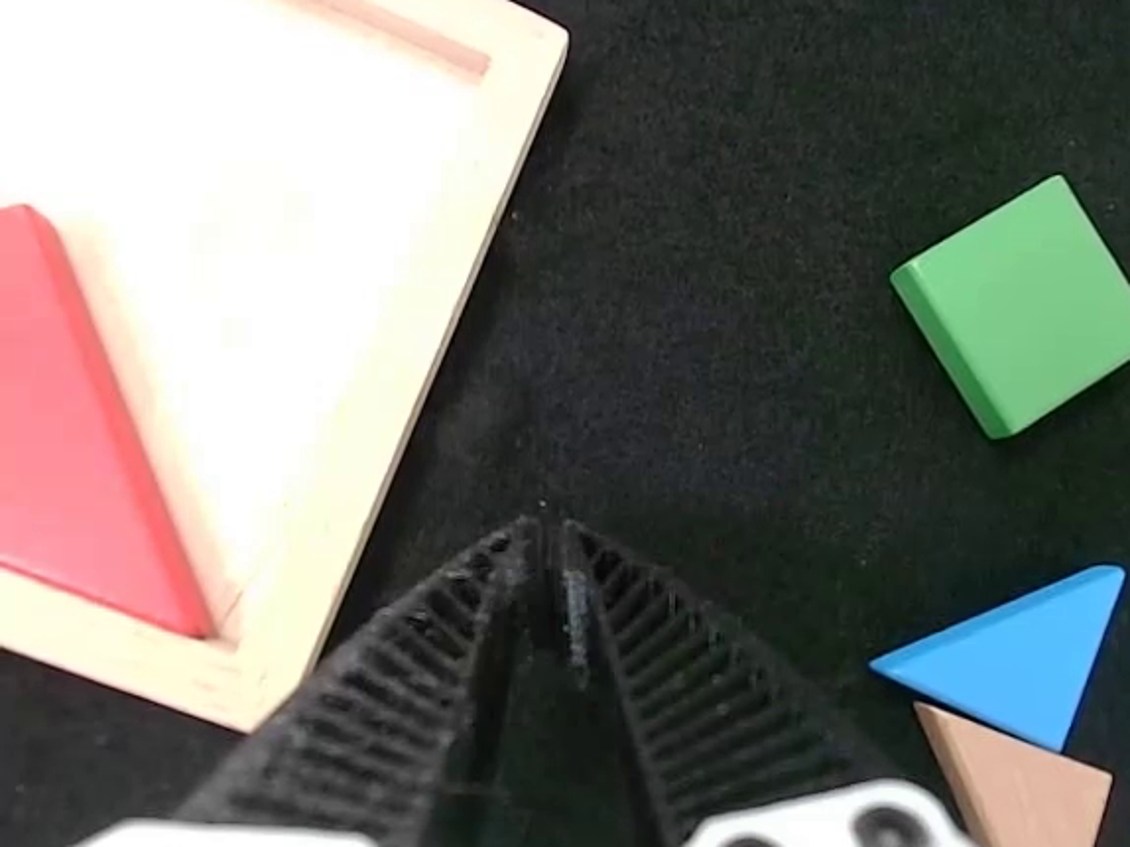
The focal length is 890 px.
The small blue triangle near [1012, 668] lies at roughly fifteen centimetres from the camera.
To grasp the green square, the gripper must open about four centimetres.
